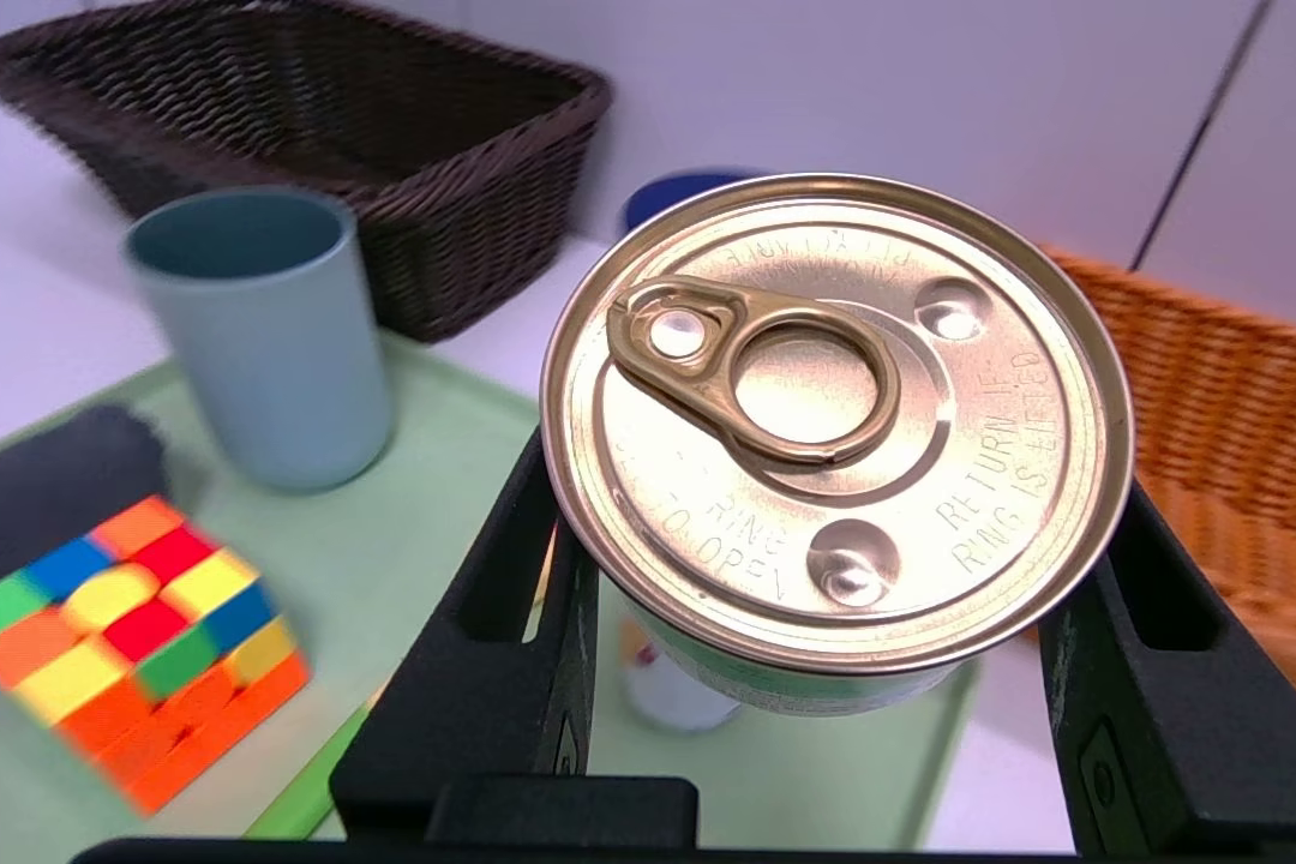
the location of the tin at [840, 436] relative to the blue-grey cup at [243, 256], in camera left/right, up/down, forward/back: 201 mm right, 70 mm down and 198 mm back
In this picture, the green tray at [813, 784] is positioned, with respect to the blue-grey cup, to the right.
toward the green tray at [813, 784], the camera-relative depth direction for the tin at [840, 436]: farther
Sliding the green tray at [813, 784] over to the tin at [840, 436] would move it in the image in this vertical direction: up.
